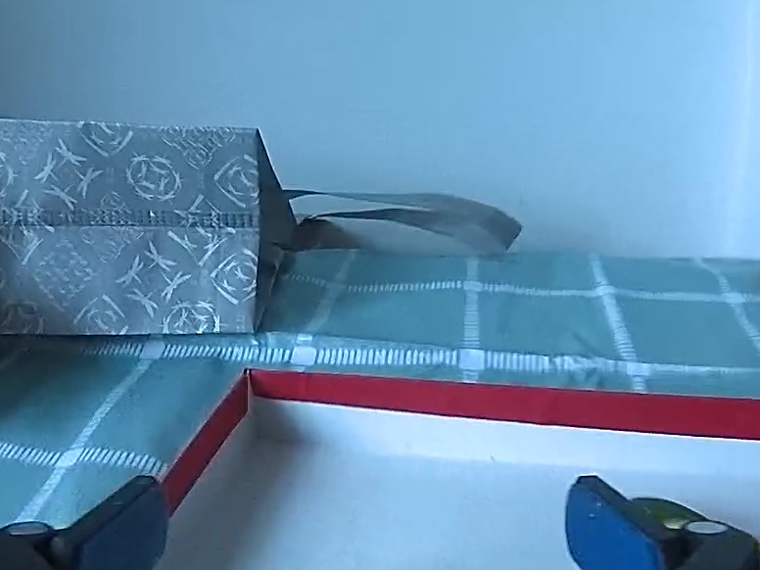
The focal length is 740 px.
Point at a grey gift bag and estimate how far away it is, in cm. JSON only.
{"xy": [79, 227], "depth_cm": 40.8}
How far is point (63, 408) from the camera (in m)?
0.352
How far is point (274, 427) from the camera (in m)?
0.319
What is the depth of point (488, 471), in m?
0.296
